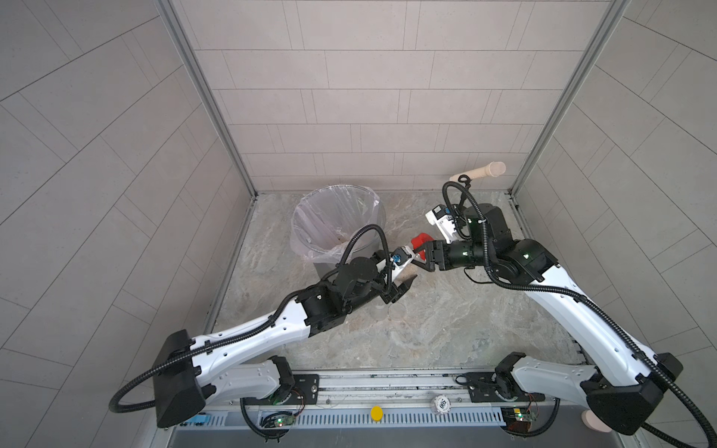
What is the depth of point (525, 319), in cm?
86.9
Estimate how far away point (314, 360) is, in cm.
79.3
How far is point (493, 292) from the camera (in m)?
0.93
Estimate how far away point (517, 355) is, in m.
0.68
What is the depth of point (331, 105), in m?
0.96
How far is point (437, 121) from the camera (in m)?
1.01
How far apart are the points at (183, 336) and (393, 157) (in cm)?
91.2
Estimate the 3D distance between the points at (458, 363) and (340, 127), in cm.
86.8
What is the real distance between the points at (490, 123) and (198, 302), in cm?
116.7
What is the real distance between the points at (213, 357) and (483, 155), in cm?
109.9
